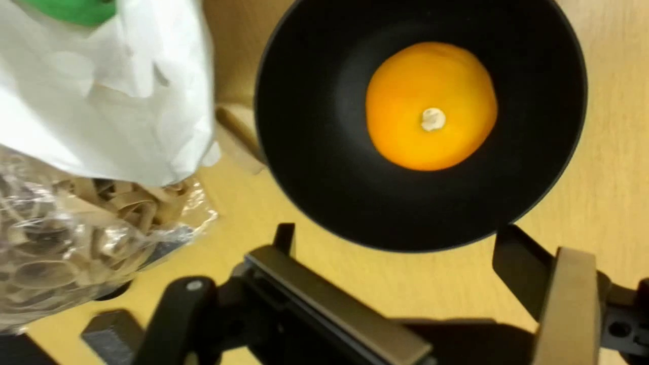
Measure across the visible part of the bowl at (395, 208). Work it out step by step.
Actual size ≈ 17.0 cm
Edges: (256, 125), (582, 125)
Apparent size = 582 − 256 = 326 px
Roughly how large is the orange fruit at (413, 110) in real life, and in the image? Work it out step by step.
Actual size ≈ 7.3 cm
Edges: (366, 122), (493, 90)
Apparent size = √((493 − 366)² + (122 − 90)²) = 131 px
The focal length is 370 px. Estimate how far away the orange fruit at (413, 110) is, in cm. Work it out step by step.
Depth = focal length × actual size ÷ apparent size = 370 × 7.3 ÷ 131 = 20.6 cm
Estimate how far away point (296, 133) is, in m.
0.244
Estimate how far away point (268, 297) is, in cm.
10.1
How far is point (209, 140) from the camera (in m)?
0.194
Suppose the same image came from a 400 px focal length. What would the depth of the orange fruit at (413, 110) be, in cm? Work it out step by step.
Depth = focal length × actual size ÷ apparent size = 400 × 7.3 ÷ 131 = 22.3 cm
